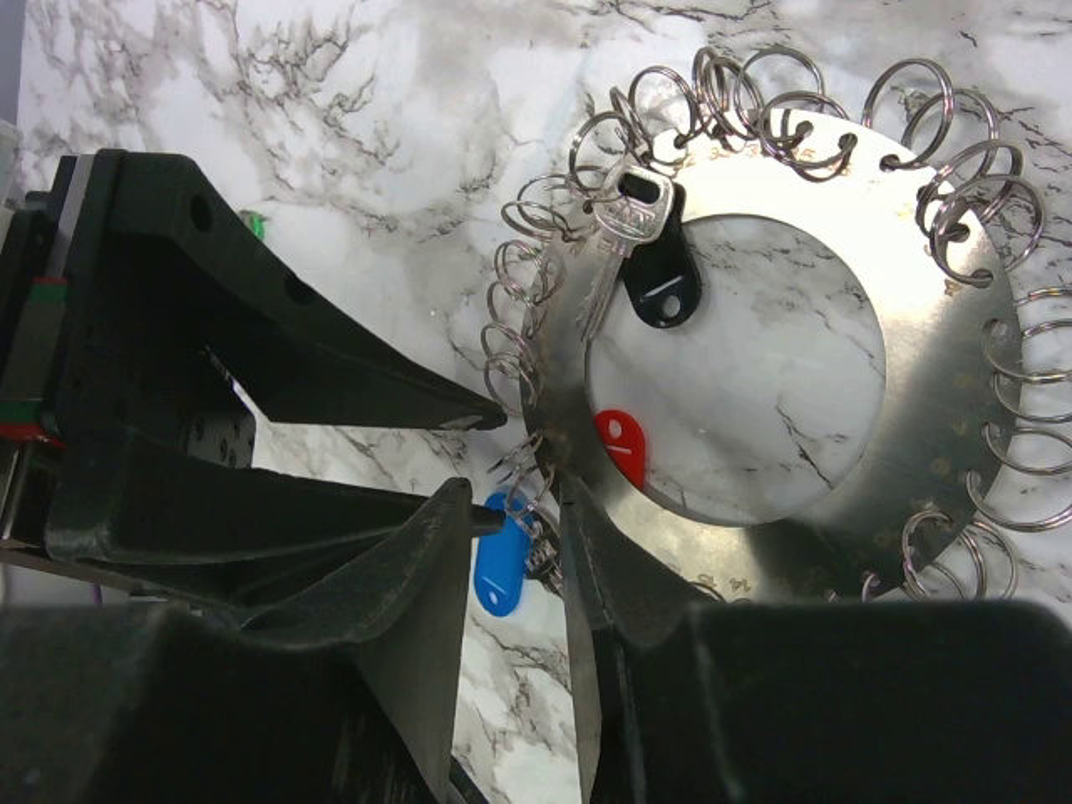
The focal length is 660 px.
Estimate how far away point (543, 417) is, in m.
0.224
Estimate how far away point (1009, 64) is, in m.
0.141
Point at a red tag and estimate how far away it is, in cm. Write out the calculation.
Location: (620, 431)
Edges: (610, 411), (644, 480)
Size in pixels = sqrt((644 - 610)^2 + (480 - 411)^2) = 77 px
True size ≈ 2.4 cm
Depth = focal length * true size / size in pixels = 660 * 2.4 / 77 = 20.6 cm
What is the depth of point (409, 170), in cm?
25.6
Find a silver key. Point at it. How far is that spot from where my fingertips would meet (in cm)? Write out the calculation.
Where the fingertips would meet: pixel (513, 492), depth ≈ 14.9 cm
Silver key: pixel (630, 221), depth ≈ 19.7 cm
Ahead = object depth - fingertip depth = 19.7 - 14.9 = 4.8 cm
Right of the fingertips ≈ 3.3 cm
Down from the fingertips ≈ -7.5 cm
Distance = sqrt(ahead^2 + right^2 + down^2) = sqrt(4.8^2 + 3.3^2 + (-7.5)^2) = 9.5 cm
